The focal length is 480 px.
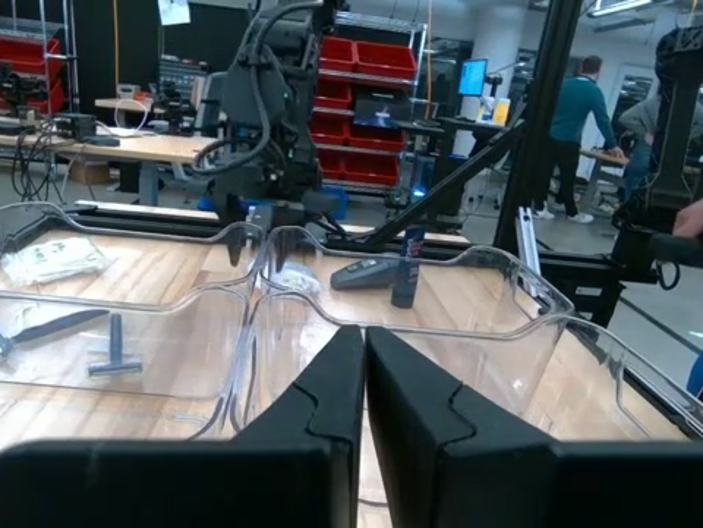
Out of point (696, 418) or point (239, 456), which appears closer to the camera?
point (239, 456)

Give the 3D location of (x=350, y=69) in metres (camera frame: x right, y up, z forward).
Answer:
(-0.011, 1.499, 3.678)

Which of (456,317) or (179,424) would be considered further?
(456,317)

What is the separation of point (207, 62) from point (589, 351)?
4.117m

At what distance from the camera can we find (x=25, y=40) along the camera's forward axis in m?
3.384

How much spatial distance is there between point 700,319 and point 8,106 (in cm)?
391.9

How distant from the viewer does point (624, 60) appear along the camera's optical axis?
432.0 centimetres

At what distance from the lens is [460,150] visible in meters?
3.748

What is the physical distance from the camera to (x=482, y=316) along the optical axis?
617mm

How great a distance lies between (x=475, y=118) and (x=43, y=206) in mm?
3427

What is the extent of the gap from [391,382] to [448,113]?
3904mm

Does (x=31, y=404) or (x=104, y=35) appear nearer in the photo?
(x=31, y=404)

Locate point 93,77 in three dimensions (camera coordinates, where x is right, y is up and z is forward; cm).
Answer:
(-214.8, 155.1, 379.5)

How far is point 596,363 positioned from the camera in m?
0.537

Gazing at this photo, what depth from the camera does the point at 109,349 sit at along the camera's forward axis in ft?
1.219

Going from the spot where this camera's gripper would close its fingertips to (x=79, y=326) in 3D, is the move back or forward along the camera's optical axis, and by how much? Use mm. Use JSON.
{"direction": "forward", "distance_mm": 246}

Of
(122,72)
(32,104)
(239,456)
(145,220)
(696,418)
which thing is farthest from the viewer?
(122,72)

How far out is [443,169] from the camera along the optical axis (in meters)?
3.702

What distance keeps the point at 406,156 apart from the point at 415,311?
12.047ft

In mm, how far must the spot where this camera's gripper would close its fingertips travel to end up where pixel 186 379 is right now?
316

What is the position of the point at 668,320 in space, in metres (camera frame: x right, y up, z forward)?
(1.820, -0.326, 2.822)

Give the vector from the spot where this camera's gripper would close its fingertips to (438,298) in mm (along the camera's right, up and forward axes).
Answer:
(113, -27, 540)

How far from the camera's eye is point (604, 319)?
0.842 m

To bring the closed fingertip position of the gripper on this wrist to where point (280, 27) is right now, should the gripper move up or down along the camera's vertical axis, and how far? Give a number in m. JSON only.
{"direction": "up", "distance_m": 0.271}

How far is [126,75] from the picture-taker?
153.64 inches

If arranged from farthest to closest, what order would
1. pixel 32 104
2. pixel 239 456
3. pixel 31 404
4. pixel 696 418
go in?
pixel 32 104, pixel 696 418, pixel 31 404, pixel 239 456

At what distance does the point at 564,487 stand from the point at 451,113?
3.955m
